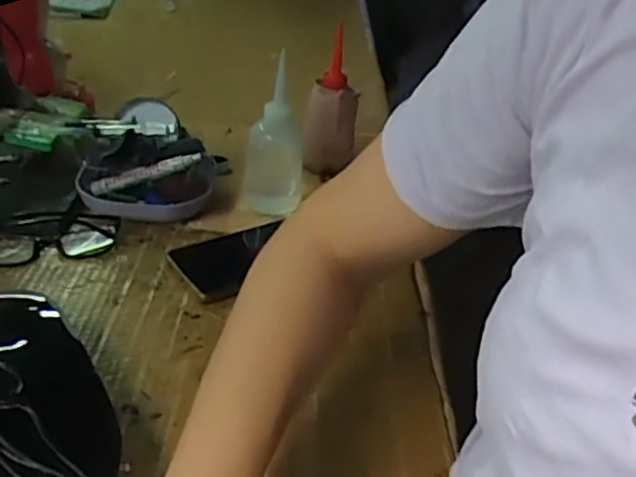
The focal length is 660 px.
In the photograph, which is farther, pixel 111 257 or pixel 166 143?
pixel 166 143

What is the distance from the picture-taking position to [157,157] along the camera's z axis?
66.6 centimetres

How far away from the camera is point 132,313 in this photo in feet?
1.831

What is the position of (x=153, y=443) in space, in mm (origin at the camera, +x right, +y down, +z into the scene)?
(-112, 140, 447)

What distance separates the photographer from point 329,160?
2.736 ft

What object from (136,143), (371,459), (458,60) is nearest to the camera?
(458,60)

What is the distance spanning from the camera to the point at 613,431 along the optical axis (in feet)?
0.707

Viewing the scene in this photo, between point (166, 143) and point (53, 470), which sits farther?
point (166, 143)

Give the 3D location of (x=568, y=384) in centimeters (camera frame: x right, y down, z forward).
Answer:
(8.7, 5.1, 23.2)

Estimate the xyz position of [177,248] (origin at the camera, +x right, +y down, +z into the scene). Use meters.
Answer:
(-0.134, 0.010, 0.626)

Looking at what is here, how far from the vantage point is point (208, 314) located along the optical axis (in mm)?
567

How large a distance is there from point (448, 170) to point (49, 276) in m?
0.401

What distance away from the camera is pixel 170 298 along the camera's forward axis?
579 millimetres

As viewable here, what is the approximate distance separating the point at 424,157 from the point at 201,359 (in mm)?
273

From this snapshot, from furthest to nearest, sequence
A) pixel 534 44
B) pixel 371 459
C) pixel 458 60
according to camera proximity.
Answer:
1. pixel 371 459
2. pixel 458 60
3. pixel 534 44

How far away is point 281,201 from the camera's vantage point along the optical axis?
0.738 metres

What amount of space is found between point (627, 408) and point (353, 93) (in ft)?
2.169

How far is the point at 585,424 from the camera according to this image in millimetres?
225

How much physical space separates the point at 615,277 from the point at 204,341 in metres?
0.377

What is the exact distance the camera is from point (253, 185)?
0.743m

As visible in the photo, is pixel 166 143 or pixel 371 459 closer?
pixel 371 459

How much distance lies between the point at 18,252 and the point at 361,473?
0.362 metres

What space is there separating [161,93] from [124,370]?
707 mm
